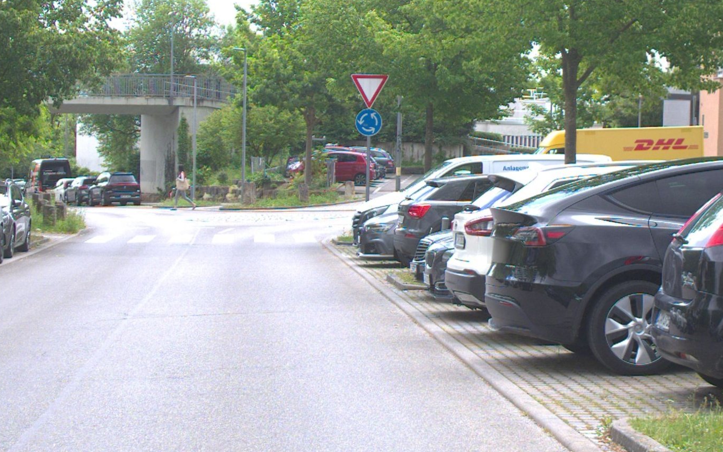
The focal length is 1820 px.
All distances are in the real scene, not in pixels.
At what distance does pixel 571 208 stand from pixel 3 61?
26.9 m

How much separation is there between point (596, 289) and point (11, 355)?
545cm

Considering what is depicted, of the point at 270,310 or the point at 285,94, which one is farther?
the point at 285,94

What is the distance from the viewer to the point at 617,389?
42.2 ft

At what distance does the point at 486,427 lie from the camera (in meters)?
11.2

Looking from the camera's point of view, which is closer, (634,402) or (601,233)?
(634,402)

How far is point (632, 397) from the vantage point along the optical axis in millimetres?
12449

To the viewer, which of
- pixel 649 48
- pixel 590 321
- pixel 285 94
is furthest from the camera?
pixel 285 94

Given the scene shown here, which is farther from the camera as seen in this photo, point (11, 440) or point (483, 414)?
point (483, 414)

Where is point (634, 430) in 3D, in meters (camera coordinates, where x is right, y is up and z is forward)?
(1.55, -1.15, 10.34)

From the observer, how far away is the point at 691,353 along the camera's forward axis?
11524mm

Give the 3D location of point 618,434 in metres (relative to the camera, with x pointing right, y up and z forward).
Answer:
(1.46, -1.18, 10.33)

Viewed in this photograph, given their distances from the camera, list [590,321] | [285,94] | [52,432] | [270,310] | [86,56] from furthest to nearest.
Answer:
1. [285,94]
2. [86,56]
3. [270,310]
4. [590,321]
5. [52,432]

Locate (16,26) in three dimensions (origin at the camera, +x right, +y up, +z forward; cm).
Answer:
(-717, 410, 3763)

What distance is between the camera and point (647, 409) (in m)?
11.8

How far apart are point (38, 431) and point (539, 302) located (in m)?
4.12

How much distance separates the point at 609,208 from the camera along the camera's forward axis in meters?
13.4

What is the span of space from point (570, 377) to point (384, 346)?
10.2 feet

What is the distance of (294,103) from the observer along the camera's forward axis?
241 feet

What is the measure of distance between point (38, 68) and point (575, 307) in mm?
25837

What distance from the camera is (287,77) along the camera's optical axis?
76544 mm

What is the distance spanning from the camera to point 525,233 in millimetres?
13647

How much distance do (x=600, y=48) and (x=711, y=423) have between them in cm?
1434
